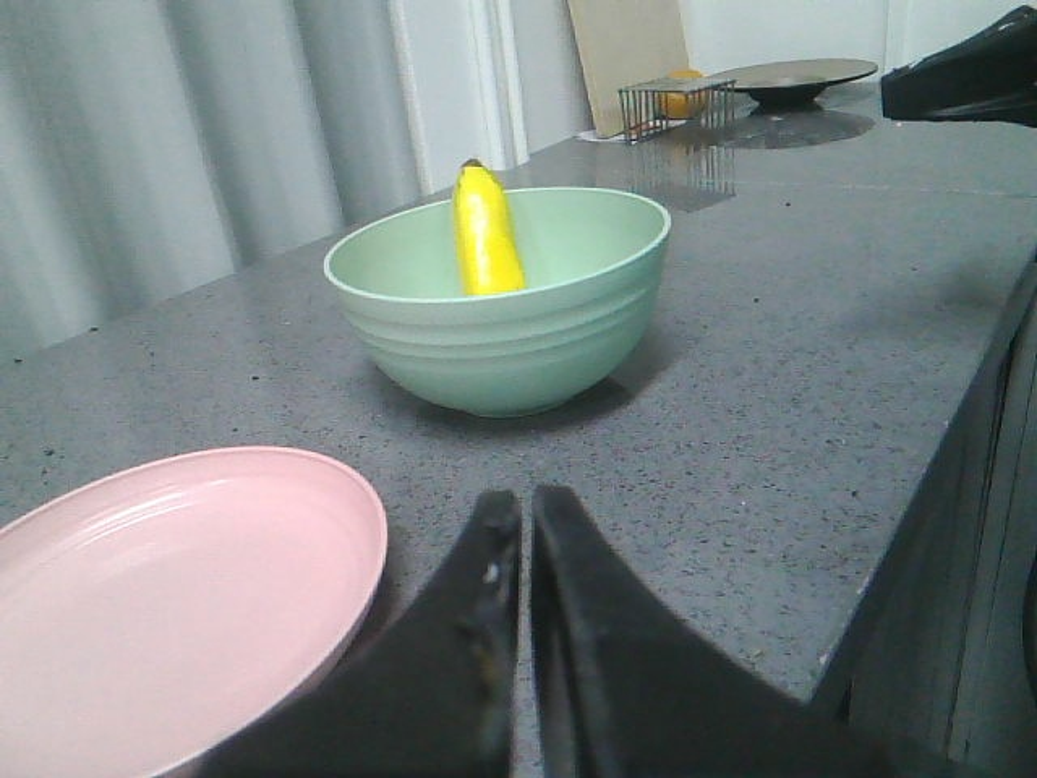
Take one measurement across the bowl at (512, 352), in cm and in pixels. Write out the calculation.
Actual span ≈ 16.0 cm
Edges: (353, 328), (659, 280)
Span in pixels = √((659 − 353)² + (328 − 280)²) = 310 px
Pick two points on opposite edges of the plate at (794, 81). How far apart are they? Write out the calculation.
Actual span ≈ 6.3 cm
Edges: (792, 62), (796, 104)
Span in pixels = √((796 − 792)² + (104 − 62)²) = 42 px
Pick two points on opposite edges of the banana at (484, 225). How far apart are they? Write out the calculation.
Actual span ≈ 3.4 cm
Edges: (456, 231), (509, 221)
Span in pixels = √((509 − 456)² + (231 − 221)²) = 54 px
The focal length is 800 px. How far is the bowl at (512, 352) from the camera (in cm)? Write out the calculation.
Distance from the camera = focal length × actual span / span in pixels = 800 × 16.0 / 310 = 41.3 cm
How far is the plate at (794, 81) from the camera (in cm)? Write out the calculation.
Distance from the camera = focal length × actual span / span in pixels = 800 × 6.3 / 42 = 120.0 cm
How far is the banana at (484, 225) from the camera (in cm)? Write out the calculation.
Distance from the camera = focal length × actual span / span in pixels = 800 × 3.4 / 54 = 50.4 cm
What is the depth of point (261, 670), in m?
0.301
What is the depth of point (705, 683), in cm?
6.4
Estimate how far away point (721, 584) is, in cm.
32.6
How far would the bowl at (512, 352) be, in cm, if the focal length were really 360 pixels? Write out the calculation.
Distance from the camera = focal length × actual span / span in pixels = 360 × 16.0 / 310 = 18.6 cm
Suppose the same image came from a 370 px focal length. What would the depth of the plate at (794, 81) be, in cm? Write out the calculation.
Distance from the camera = focal length × actual span / span in pixels = 370 × 6.3 / 42 = 55.5 cm
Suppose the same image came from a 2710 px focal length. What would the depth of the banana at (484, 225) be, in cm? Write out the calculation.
Distance from the camera = focal length × actual span / span in pixels = 2710 × 3.4 / 54 = 170.6 cm
